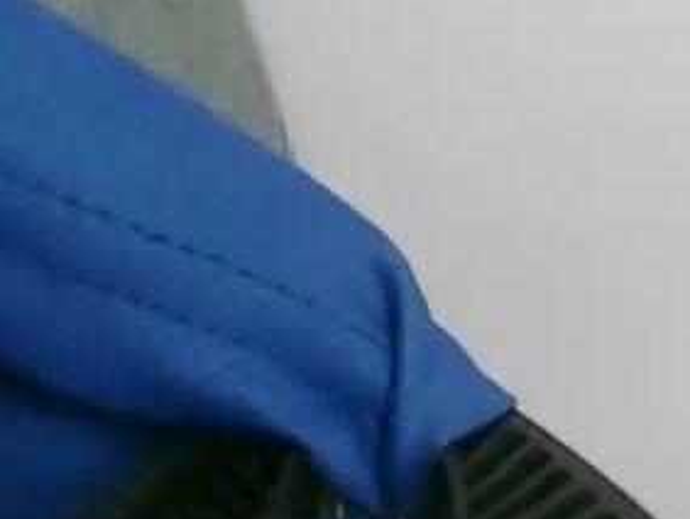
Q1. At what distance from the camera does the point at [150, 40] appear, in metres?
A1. 0.413 m

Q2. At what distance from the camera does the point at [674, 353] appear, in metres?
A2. 0.492 m

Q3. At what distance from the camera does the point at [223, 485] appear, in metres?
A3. 0.106 m

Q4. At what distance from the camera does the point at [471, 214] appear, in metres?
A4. 0.491 m

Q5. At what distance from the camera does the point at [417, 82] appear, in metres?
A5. 0.469 m

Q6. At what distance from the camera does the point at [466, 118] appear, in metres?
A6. 0.470 m

